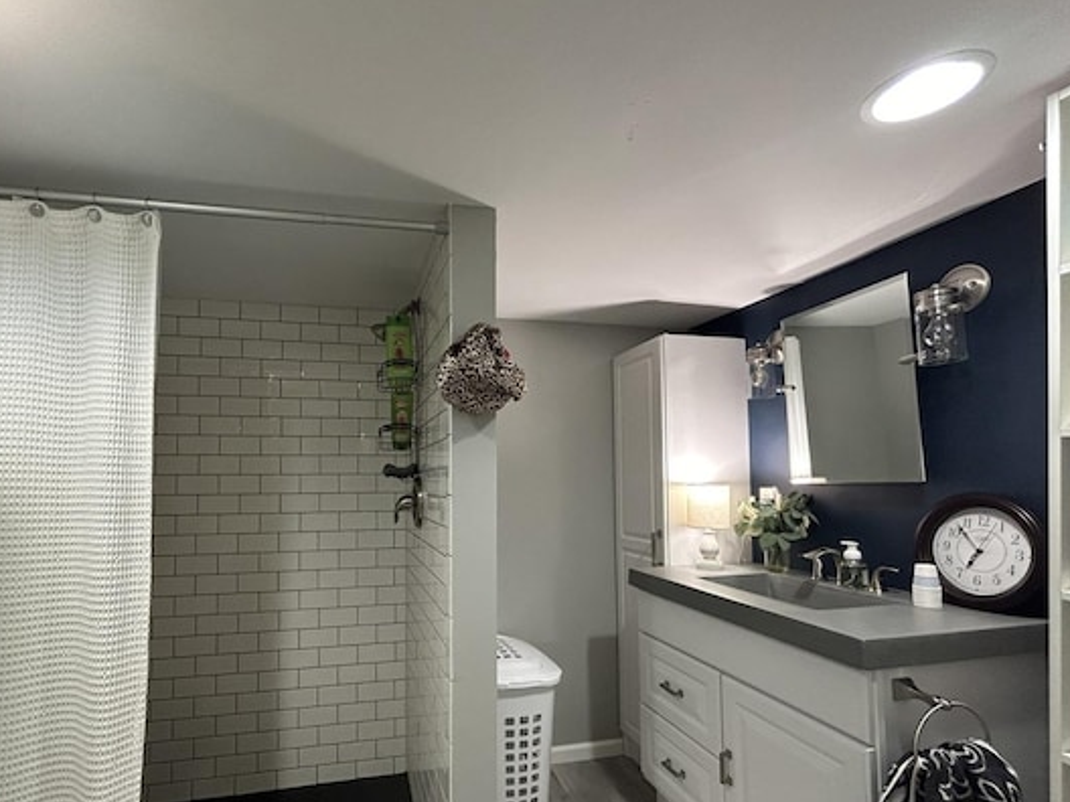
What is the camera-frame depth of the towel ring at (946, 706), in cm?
131.0
